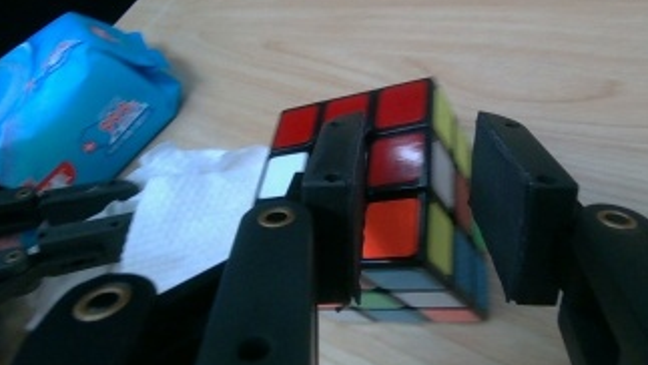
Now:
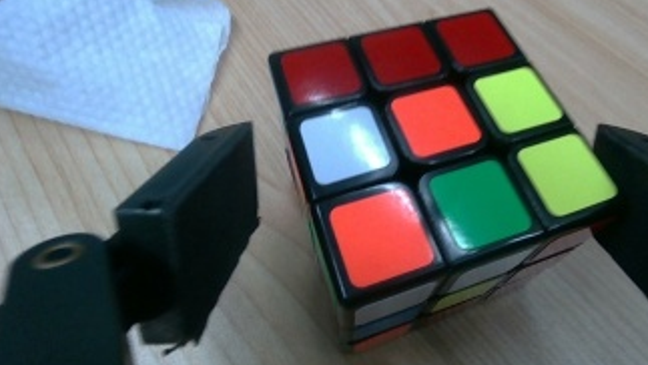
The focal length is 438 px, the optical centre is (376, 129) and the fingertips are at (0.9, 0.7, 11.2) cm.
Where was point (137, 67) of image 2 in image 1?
[227, 217]
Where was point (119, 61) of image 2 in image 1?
[215, 220]
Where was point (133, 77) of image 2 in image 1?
[227, 225]
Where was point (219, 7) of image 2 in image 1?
[261, 149]
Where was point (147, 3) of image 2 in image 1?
[215, 174]
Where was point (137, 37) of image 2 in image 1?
[218, 198]
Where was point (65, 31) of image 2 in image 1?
[174, 219]
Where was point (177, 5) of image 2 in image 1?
[236, 164]
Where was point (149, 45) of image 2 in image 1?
[228, 199]
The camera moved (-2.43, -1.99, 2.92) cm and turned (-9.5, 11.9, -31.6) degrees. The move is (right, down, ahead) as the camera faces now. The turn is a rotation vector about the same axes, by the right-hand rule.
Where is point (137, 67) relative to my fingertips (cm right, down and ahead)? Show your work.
Match in image 1: (227, 217)
Lens distortion: small
Corrected for the turn = (227, 217) rotated by (9.5, -11.9, 31.6) degrees = (114, 26)
Parallax in y = 26 - 67 = -41 px
Pixels from centre = 26 - 129 = -103 px
Depth = (focal length · move down - pixels from centre · move ahead) / parallax = (438 · (-1.99) - (-103) · 2.92) / (-41) = (-871.62 - (-300.76)) / (-41) = -570.86 / (-41) = 13.9 cm
Right of the camera = (x - centre x) · depth / focal length = (137 - 376) · 13.9 / 438 = -7.6 cm
Down from the camera = (y - centre y) · depth / focal length = (67 - 129) · 13.9 / 438 = -2.0 cm
From the fingertips = (right, down, depth) - fingertips = (-7.6, -2.0, 13.9) - (0.9, 0.7, 11.2) = (-8.5, -2.7, 2.7) cm
Is that point where the fingertips would close? no
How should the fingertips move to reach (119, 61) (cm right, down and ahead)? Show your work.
Match in image 1: (215, 220)
Lens distortion: small
Corrected for the turn = (215, 220) rotated by (9.5, -11.9, 31.6) degrees = (99, 21)
Parallax in y = 21 - 61 = -40 px
Pixels from centre = 21 - 129 = -108 px
Depth = (focal length · move down - pixels from centre · move ahead) / parallax = (438 · (-1.99) - (-108) · 2.92) / (-40) = (-871.62 - (-315.36)) / (-40) = -556.26 / (-40) = 13.9 cm
Right of the camera = (x - centre x) · depth / focal length = (119 - 376) · 13.9 / 438 = -8.2 cm
Down from the camera = (y - centre y) · depth / focal length = (61 - 129) · 13.9 / 438 = -2.2 cm
From the fingertips = (right, down, depth) - fingertips = (-8.2, -2.2, 13.9) - (0.9, 0.7, 11.2) = (-9.1, -2.9, 2.7) cm
Is that point where the fingertips would close? no
